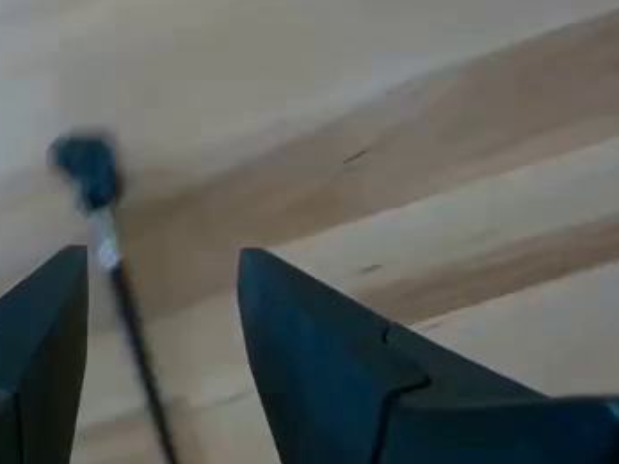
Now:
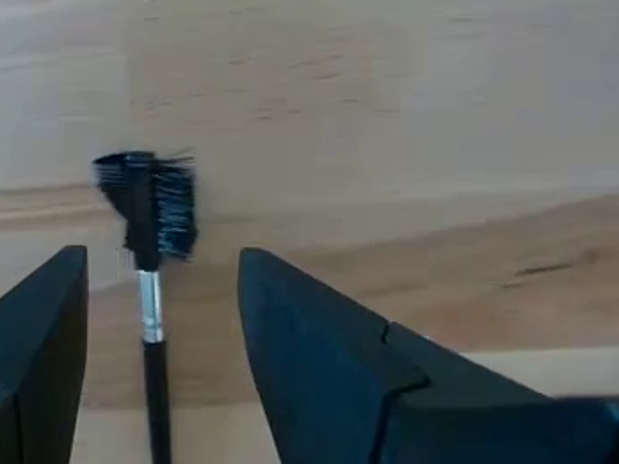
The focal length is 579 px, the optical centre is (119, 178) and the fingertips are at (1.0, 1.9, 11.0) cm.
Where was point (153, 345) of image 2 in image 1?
[115, 271]
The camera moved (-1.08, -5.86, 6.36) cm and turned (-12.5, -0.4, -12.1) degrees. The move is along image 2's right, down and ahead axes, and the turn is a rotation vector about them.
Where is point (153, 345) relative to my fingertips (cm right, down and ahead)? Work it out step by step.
In image 1: (115, 271)
Lens distortion: small
With the camera's turn undone = (115, 271) rotated by (12.5, 0.4, 12.1) degrees = (113, 142)
Shift in y = 142 - 345 = -203 px
Pixels from centre = 142 - 178 = -36 px
Depth = (focal length * move down - pixels from centre * move ahead) / shift = (579 * (-5.86) - (-36) * 6.36) / (-203) = (-3392.94 - (-228.96)) / (-203) = -3163.98 / (-203) = 15.6 cm
Right of the camera = (x - centre x) * depth / focal length = (153 - 119) * 15.6 / 579 = 0.9 cm
Down from the camera = (y - centre y) * depth / focal length = (345 - 178) * 15.6 / 579 = 4.5 cm
Offset = (right, down, depth) - fingertips = (0.9, 4.5, 15.6) - (1.0, 1.9, 11.0) = (-0.1, 2.6, 4.6) cm
Would the fingertips close on that exact spot? no
